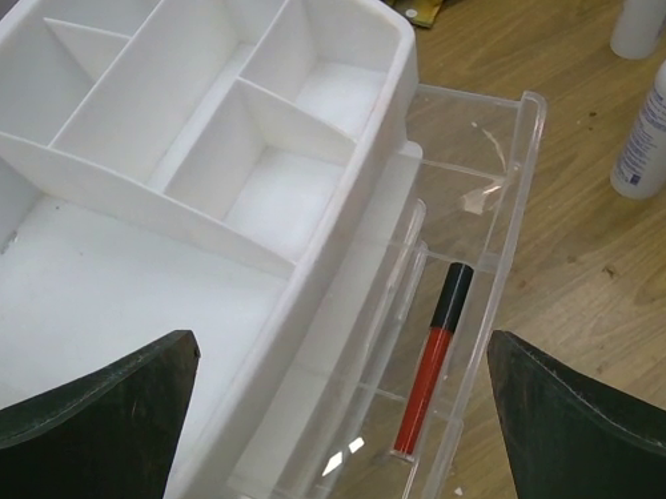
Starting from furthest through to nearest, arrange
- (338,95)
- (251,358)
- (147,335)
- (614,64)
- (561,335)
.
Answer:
(614,64) → (561,335) → (338,95) → (147,335) → (251,358)

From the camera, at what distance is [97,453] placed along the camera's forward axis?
96 millimetres

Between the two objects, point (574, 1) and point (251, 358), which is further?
point (574, 1)

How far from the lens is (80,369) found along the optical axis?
0.224 m

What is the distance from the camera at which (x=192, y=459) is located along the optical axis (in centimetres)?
17.4

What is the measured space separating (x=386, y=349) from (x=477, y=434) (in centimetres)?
9.3

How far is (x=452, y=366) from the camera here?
24.4cm

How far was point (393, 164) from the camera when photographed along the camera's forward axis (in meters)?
0.324

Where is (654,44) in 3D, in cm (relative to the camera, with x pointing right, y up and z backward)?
(30.9, 19.7, -49.1)

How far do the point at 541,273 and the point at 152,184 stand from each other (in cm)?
30.7

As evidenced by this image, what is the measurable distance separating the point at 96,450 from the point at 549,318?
37.2 centimetres

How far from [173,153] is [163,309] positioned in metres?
0.084

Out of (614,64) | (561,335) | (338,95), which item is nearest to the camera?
(338,95)

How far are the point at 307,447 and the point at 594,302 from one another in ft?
0.866

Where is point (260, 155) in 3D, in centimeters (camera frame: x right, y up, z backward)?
(-3.5, 4.6, -25.9)

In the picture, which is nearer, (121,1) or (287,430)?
(287,430)

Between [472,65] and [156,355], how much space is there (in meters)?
0.499

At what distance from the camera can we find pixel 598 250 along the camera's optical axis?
16.47 inches

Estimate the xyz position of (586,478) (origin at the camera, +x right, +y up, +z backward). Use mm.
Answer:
(42, -38, -82)

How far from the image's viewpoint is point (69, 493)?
8.7 cm

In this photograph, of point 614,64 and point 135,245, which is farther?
point 614,64

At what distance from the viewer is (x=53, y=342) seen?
0.232m

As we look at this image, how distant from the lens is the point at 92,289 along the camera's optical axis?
24.1 centimetres
